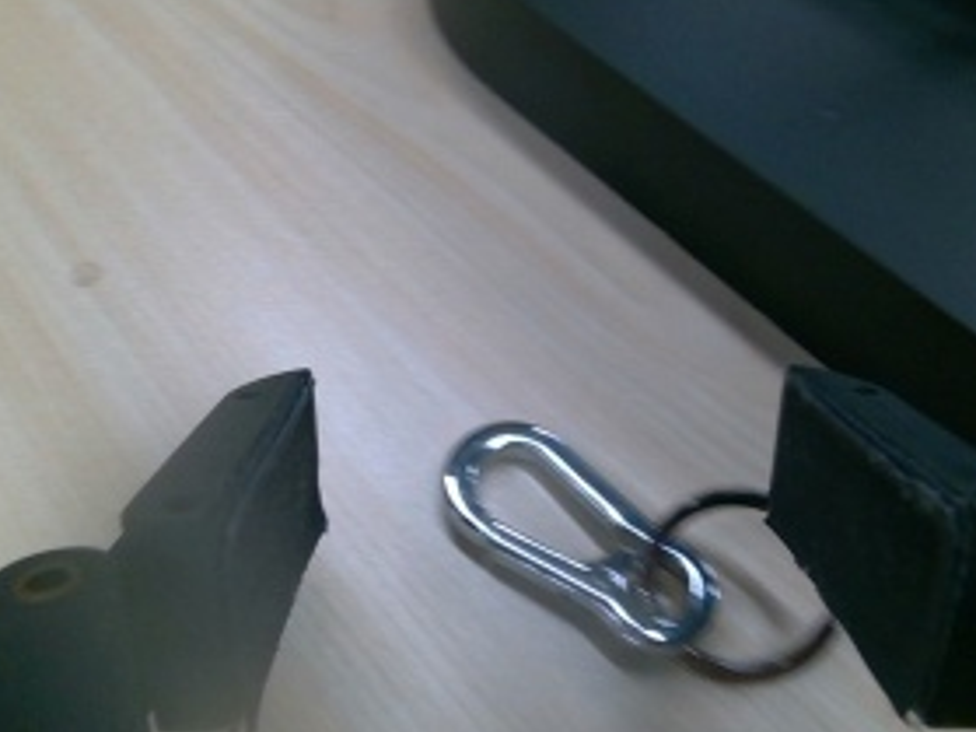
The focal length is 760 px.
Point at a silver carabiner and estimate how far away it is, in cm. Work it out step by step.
Pixel: (603, 583)
Edge pixels: (454, 450), (708, 619)
Span in pixels = sqrt((708 - 454)^2 + (619 - 450)^2) = 305 px
True span: about 5.0 cm
Distance = focal length * true span / span in pixels = 760 * 5.0 / 305 = 12.5 cm
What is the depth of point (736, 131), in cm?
17.9
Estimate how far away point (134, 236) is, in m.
0.16
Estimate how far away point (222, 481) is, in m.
0.07
